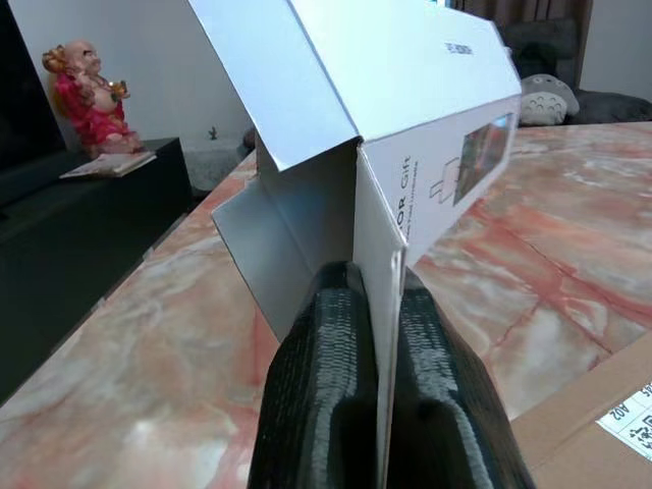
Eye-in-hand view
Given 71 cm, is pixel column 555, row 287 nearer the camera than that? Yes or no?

yes

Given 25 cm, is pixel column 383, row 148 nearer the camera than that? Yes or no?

yes

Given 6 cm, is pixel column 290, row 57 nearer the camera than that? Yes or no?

no

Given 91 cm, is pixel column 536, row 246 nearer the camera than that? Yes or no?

yes

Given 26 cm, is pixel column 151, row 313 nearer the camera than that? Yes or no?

no

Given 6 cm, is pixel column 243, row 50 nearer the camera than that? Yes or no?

no

